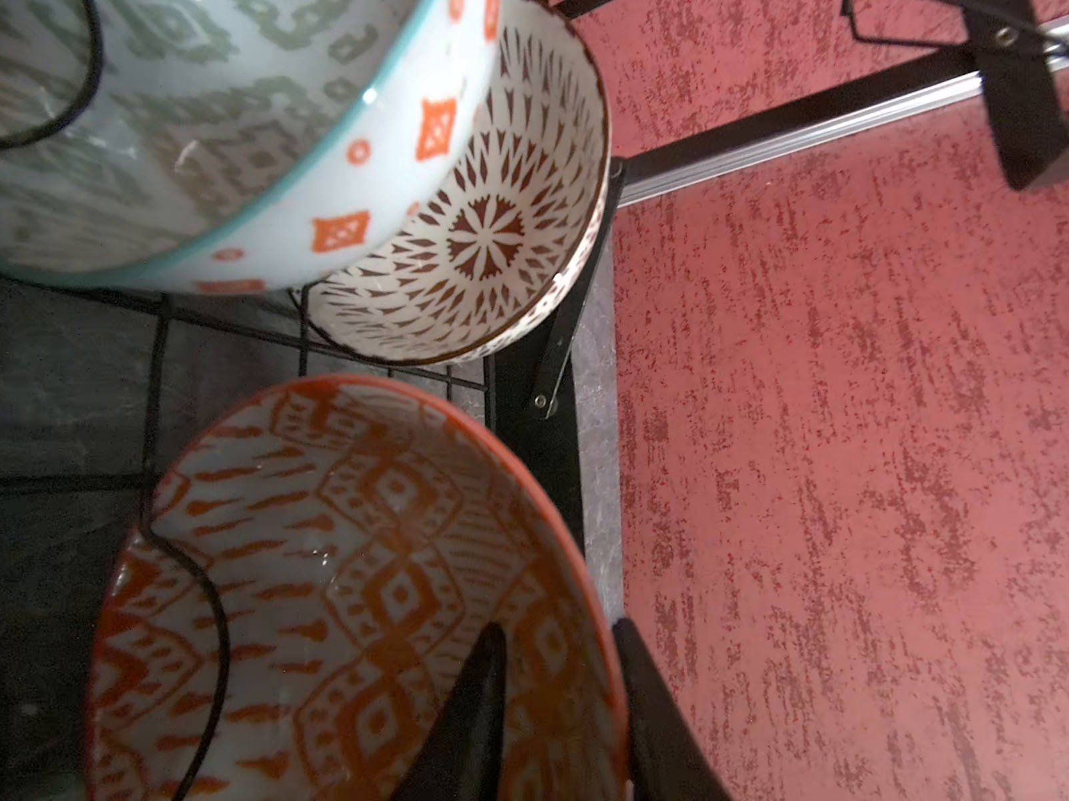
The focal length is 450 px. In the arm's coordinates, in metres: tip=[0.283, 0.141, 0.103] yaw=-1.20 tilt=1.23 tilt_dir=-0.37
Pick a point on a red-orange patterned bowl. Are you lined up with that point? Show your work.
Red-orange patterned bowl: pixel (349, 589)
Going straight down, the gripper lands at: (322, 621)
Gap right in the image ≈ 0.004 m
Gap up in the image ≈ 0.008 m
Image right, in the arm's axes = (cos(yaw), sin(yaw)) = (cos(-1.20), sin(-1.20)) = (0.362, -0.932)
Image up, in the arm's axes = (-sin(yaw), cos(yaw)) = (0.932, 0.362)
Move = gap right * image right + gap up * image up = 0.004 * (0.362, -0.932) + 0.008 * (0.932, 0.362) = (0.009, -0.001) m
Goal = tip + move = (0.283, 0.141) + (0.009, -0.001) = (0.292, 0.140) m
Distance to move = sqrt(0.009^2 + (-0.001)^2) = 0.009 m
Lined up (within 0.02 m)? 0.009 < 0.02, so yes
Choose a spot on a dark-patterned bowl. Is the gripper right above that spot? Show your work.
Dark-patterned bowl: pixel (474, 242)
Going straight down, the gripper lands at: (322, 621)
Gap right in the image ≈ 0.031 m
Gap up in the image ≈ 0.126 m
Image right, in the arm's axes = (cos(yaw), sin(yaw)) = (cos(-1.20), sin(-1.20)) = (0.362, -0.932)
Image up, in the arm's axes = (-sin(yaw), cos(yaw)) = (0.932, 0.362)
Move = gap right * image right + gap up * image up = 0.031 * (0.362, -0.932) + 0.126 * (0.932, 0.362) = (0.129, 0.017) m
Goal = tip + move = (0.283, 0.141) + (0.129, 0.017) = (0.412, 0.158) m
Distance to move = sqrt(0.129^2 + 0.017^2) = 0.130 m
Lined up (within 0.02 m)? 0.130 >= 0.02, so no
